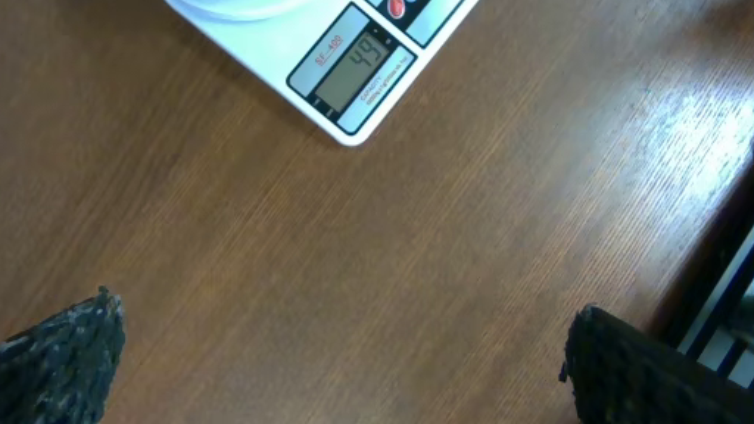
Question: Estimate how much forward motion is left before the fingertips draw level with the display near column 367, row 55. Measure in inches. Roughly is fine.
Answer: The gripper's remaining advance to be level with the display near column 367, row 55 is 9 in.

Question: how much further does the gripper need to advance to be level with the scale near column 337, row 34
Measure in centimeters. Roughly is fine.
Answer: Looking down the gripper's axis, the fingertips are behind the scale near column 337, row 34 by 24 cm.

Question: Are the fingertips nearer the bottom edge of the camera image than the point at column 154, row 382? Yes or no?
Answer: No.

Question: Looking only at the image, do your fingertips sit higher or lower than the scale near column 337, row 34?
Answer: In the image, the fingertips appear lower than the scale near column 337, row 34.

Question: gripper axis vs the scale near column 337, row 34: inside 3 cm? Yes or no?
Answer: yes

